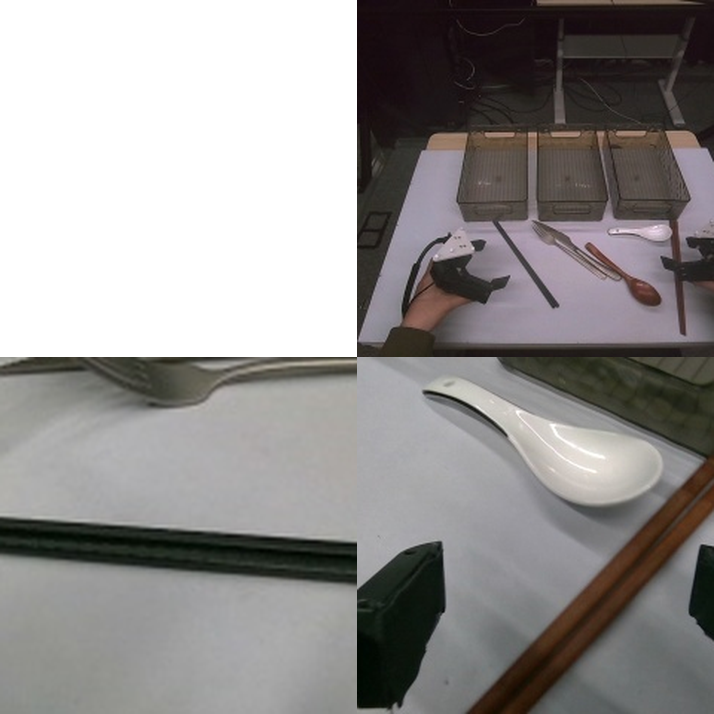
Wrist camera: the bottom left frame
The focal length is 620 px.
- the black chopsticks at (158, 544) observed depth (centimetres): 17.6
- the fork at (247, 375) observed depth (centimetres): 22.9
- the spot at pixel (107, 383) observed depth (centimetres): 22.0
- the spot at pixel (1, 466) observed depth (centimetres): 19.1
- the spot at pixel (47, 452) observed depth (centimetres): 19.6
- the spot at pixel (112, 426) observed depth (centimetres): 20.7
